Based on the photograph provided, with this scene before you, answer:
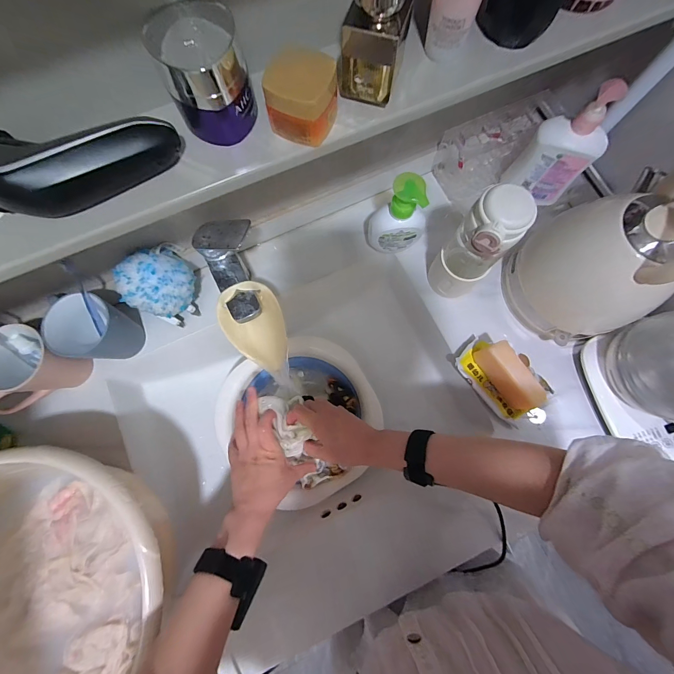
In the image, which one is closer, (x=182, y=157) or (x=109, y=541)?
(x=182, y=157)

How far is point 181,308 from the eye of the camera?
499 millimetres

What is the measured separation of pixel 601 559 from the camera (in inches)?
8.94

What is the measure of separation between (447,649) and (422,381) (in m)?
0.38

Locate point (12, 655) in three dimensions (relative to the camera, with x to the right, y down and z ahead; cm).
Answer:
(-41.5, 40.6, 40.8)

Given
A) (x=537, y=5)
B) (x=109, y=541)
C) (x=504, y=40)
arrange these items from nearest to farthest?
1. (x=537, y=5)
2. (x=504, y=40)
3. (x=109, y=541)

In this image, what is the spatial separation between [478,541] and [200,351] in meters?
0.59

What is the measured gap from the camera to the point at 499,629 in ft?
0.89

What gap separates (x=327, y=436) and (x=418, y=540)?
0.22 meters

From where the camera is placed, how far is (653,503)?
0.23m

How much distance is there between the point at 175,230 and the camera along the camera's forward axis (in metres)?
0.49

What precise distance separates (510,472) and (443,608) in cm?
16.9

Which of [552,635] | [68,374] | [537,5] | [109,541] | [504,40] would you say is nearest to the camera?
[552,635]

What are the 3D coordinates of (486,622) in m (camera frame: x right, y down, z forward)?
(0.135, 0.259, 0.290)

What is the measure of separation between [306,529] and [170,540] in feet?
0.63

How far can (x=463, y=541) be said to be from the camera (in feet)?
1.53

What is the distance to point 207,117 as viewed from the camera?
270 millimetres

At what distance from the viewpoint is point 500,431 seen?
1.625 feet

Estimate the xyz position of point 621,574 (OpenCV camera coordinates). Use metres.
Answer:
(0.196, 0.163, 0.219)

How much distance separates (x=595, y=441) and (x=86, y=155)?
0.48 m

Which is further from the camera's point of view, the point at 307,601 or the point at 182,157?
the point at 307,601

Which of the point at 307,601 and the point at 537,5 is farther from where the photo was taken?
the point at 307,601

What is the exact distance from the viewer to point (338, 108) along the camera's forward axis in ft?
0.95
